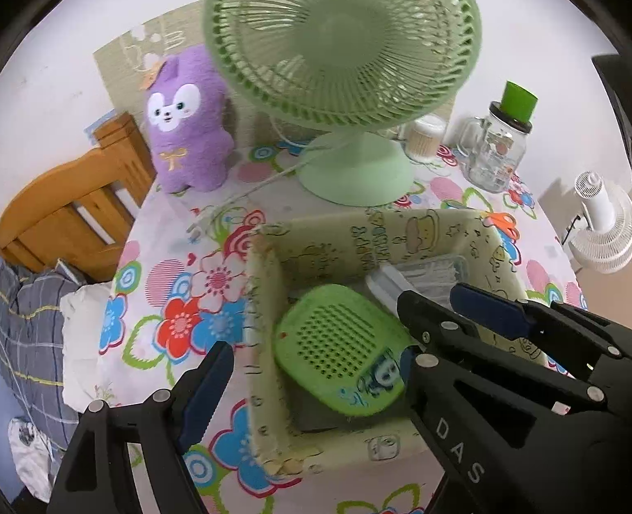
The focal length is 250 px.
### Could you estimate how far point (236, 320) is from the camera?
A: 23.6 centimeters
B: 37.9 centimeters
C: 60.9 centimeters
A: 23.6 centimeters

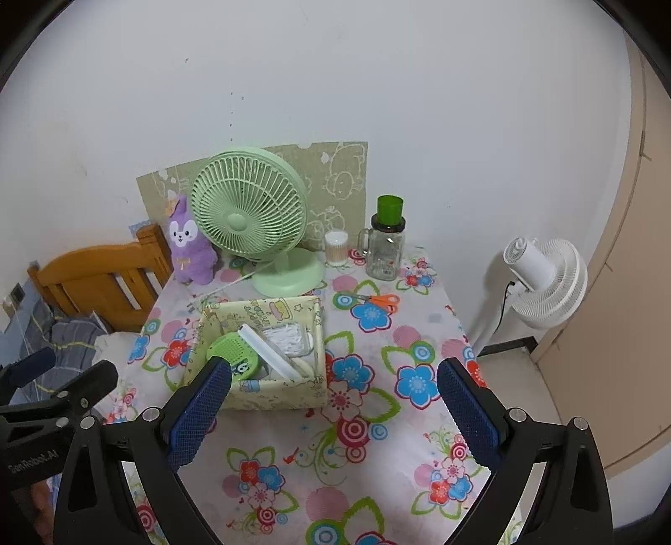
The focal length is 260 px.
### Could you estimate how far the white floor fan located at (545, 281) is from the camera?
A: 80.6 centimeters
B: 36.9 centimeters
C: 119.1 centimeters
D: 54.6 centimeters
D: 54.6 centimeters

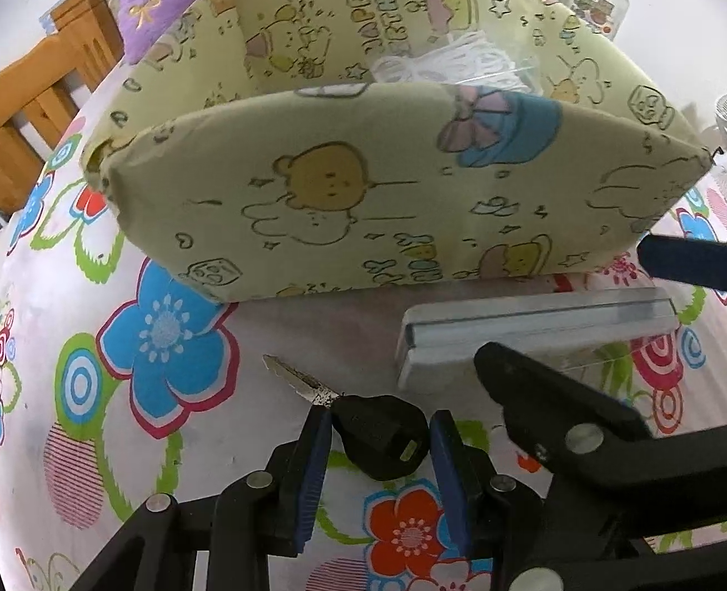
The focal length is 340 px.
### Could you estimate how far point (382, 143) is from the camera?
A: 19.2 centimeters
B: 11.2 centimeters
C: 6.5 centimeters
C: 6.5 centimeters

